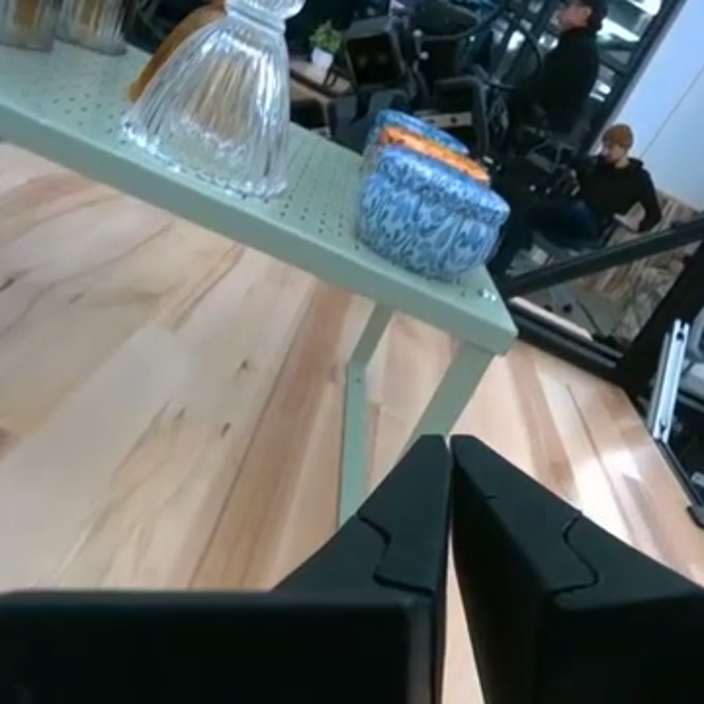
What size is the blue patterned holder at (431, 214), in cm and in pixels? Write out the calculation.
Real size ≈ 6.0 cm
Edge pixels: (362, 189), (494, 247)
Size in pixels = sqrt((494 - 362)^2 + (247 - 189)^2) = 144 px
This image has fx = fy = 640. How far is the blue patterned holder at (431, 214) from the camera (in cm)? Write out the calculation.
Depth = focal length * real size / size in pixels = 640 * 6.0 / 144 = 26.7 cm
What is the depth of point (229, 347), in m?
0.432
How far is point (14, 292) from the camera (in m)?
0.373
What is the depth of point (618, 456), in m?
0.592
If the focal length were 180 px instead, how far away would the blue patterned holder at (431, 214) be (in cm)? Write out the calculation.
Depth = focal length * real size / size in pixels = 180 * 6.0 / 144 = 7.5 cm
